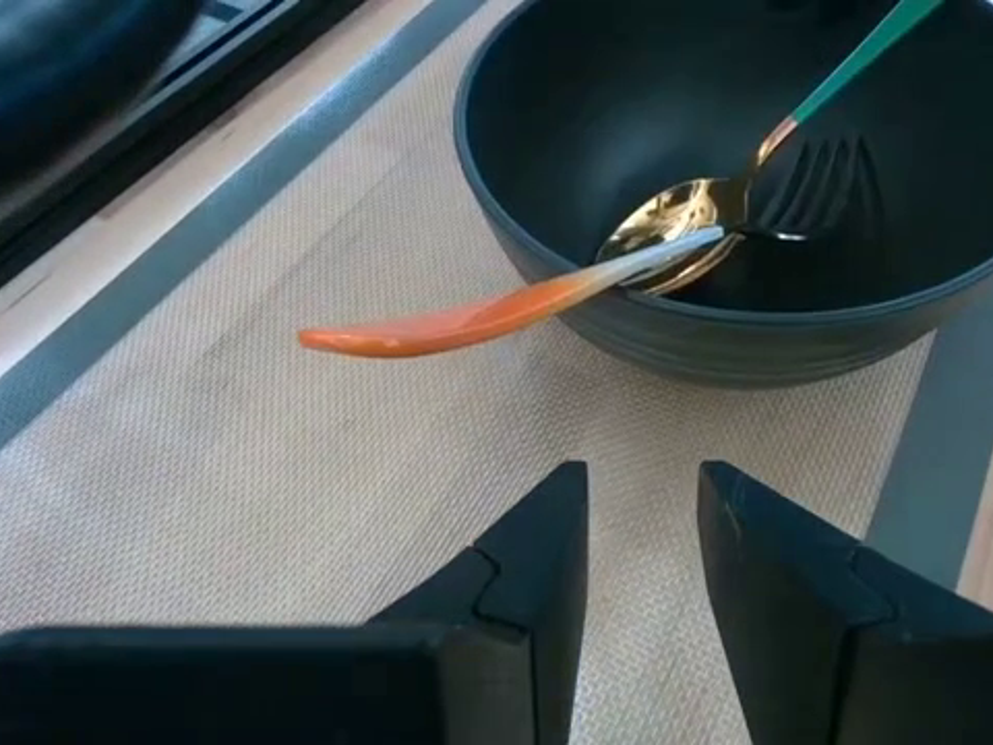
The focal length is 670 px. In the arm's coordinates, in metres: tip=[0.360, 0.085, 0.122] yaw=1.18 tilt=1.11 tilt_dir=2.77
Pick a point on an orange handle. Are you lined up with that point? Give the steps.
Orange handle: pixel (460, 328)
Where the gripper would land if lowered straight down: (637, 674)
Offset right in the image ≈ -0.030 m
Offset up in the image ≈ 0.019 m
Image right, in the arm's axes = (cos(yaw), sin(yaw)) = (cos(1.18), sin(1.18)) = (0.381, 0.925)
Image up, in the arm's axes = (-sin(yaw), cos(yaw)) = (-0.925, 0.381)
Move = offset right × image right + offset up × image up = -0.030 × (0.381, 0.925) + 0.019 × (-0.925, 0.381) = (-0.029, -0.021) m
New position = tip + move = (0.360, 0.085) + (-0.029, -0.021) = (0.331, 0.064) m
Length of the move = √((-0.029)² + (-0.021)²) = 0.036 m
Lined up (within 0.02 m)? 0.036 ≥ 0.02, so no
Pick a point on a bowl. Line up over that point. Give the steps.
Bowl: pixel (625, 94)
Where the gripper would land if lowered straight down: (637, 674)
Offset right in the image ≈ 0.002 m
Offset up in the image ≈ 0.161 m
Image right, in the arm's axes = (cos(yaw), sin(yaw)) = (cos(1.18), sin(1.18)) = (0.381, 0.925)
Image up, in the arm's axes = (-sin(yaw), cos(yaw)) = (-0.925, 0.381)
Move = offset right × image right + offset up × image up = 0.002 × (0.381, 0.925) + 0.161 × (-0.925, 0.381) = (-0.148, 0.063) m
New position = tip + move = (0.360, 0.085) + (-0.148, 0.063) = (0.212, 0.148) m
Length of the move = √((-0.148)² + 0.063²) = 0.161 m
Lined up already (within 0.02 m)? 0.161 ≥ 0.02, so no
